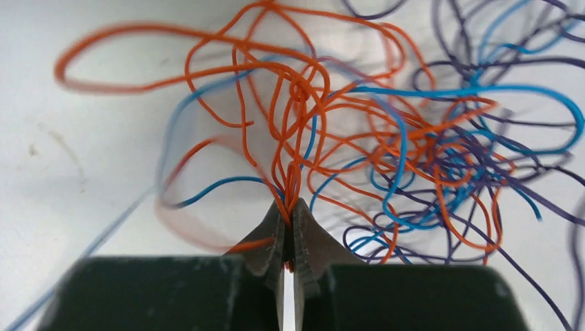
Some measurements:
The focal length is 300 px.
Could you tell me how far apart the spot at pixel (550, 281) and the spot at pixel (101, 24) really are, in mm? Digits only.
308
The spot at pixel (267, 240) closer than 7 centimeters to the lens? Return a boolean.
False
